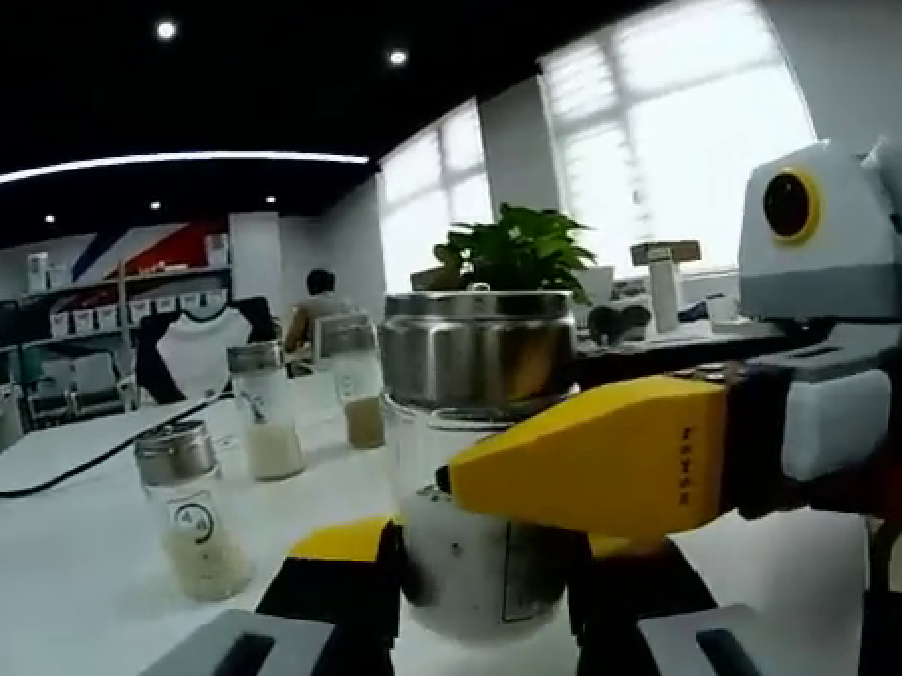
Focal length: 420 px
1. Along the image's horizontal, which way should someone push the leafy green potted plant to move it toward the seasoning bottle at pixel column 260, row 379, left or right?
left
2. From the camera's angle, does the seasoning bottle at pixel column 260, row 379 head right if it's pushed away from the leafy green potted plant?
no
